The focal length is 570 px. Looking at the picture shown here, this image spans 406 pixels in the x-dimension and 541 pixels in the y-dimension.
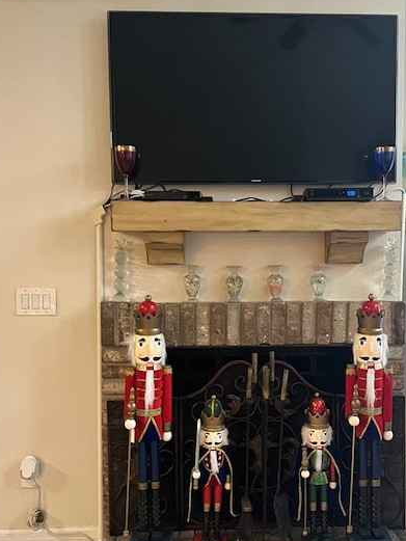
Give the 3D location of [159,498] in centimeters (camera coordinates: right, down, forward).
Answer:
(-18, 94, 232)

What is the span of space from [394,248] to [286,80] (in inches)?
33.6

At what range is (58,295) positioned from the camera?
253 cm

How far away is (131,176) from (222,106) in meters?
0.48

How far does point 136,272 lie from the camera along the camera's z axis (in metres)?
2.48

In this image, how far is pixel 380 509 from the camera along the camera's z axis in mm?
2388

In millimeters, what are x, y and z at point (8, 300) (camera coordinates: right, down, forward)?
(-831, 133, 2541)

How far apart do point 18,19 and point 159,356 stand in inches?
60.2

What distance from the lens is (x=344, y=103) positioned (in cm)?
241

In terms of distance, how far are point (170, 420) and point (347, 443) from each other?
2.65 ft

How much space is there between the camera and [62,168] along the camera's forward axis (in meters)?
2.51

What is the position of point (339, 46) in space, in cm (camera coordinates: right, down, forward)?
(57, -94, 241)

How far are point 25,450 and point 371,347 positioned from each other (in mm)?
1556

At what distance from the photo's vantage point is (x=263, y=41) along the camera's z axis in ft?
7.92

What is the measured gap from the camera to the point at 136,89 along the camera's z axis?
95.9 inches

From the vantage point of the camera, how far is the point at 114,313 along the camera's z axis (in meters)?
2.43

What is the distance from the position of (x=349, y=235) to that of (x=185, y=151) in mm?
766

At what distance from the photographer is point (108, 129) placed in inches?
98.1
